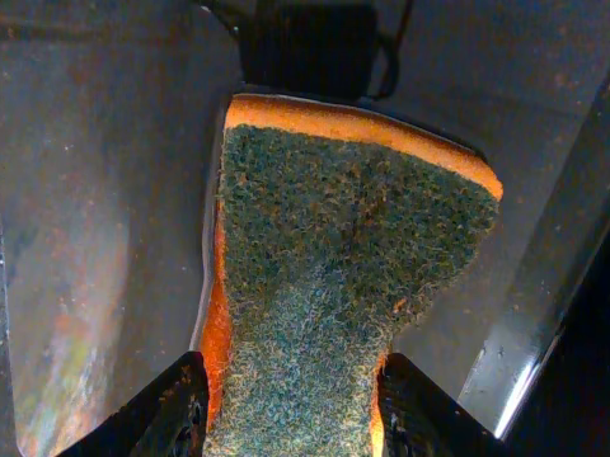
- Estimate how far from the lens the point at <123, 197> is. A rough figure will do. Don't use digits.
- ten centimetres
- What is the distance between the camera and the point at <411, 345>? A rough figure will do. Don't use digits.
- twelve centimetres
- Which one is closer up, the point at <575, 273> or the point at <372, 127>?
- the point at <372, 127>
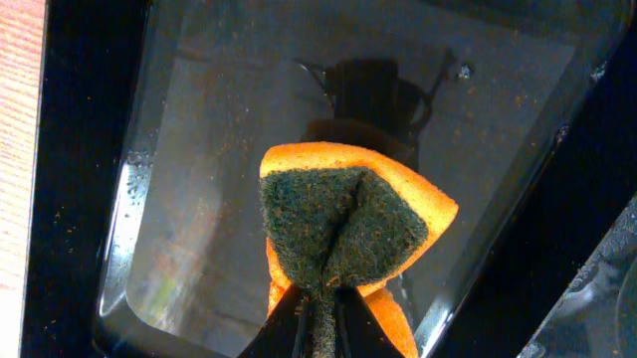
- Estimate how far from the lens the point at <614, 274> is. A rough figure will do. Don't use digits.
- fourteen centimetres
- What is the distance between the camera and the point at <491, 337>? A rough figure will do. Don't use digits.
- thirteen centimetres
